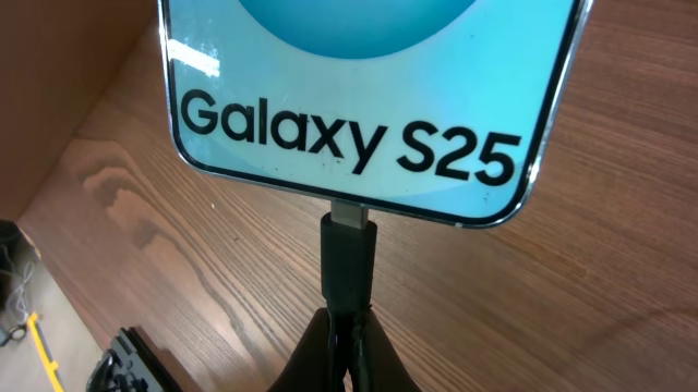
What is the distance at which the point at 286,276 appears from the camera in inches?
16.61

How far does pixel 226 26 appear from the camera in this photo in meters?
0.064

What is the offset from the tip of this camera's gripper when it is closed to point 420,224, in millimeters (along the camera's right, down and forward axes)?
(80, -3, 284)

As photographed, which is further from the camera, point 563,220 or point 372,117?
point 563,220

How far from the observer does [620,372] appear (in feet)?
0.928

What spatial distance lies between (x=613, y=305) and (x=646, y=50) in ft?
0.821

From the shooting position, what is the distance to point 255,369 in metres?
0.404

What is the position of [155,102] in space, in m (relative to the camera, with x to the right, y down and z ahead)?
(-0.333, -0.162, 0.616)

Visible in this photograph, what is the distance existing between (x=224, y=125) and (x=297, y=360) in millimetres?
47

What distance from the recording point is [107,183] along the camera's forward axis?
1.975ft

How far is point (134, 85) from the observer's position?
2.147ft

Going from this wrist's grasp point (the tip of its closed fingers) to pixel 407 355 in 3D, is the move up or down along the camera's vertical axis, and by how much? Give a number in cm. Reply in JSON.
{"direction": "down", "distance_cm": 12.3}

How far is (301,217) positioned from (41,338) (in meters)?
2.100

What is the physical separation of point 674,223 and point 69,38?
2.846 feet

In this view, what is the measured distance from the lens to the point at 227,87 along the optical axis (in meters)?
0.068

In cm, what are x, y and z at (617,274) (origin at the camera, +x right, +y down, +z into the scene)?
(23.5, 6.9, 30.2)

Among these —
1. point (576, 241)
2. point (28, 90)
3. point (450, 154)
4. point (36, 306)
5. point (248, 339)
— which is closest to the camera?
point (450, 154)

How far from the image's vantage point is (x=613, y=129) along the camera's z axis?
1.101 feet

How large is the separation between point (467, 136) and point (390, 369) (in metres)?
0.042

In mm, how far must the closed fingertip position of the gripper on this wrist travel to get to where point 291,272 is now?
337

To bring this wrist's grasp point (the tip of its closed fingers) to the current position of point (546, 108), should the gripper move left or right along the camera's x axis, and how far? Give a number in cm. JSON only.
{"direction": "right", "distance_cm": 3.1}

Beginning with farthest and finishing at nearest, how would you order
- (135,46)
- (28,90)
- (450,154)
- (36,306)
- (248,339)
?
1. (36,306)
2. (135,46)
3. (28,90)
4. (248,339)
5. (450,154)

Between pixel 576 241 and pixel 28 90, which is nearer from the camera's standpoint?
pixel 576 241

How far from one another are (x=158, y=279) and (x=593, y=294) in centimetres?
51.8

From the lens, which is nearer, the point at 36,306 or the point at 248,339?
the point at 248,339

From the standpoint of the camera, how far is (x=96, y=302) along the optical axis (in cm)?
53.3

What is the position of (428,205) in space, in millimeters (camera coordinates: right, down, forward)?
(15, 2, 64)
